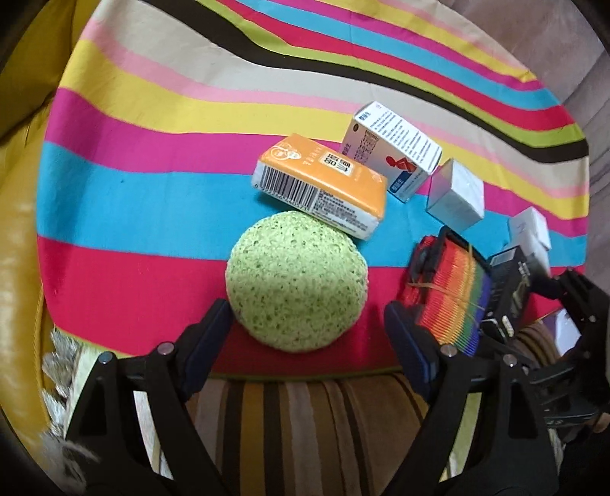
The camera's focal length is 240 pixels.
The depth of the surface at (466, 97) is 316 mm.
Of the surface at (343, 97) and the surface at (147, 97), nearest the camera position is the surface at (147, 97).
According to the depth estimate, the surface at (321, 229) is 135 mm from the camera.
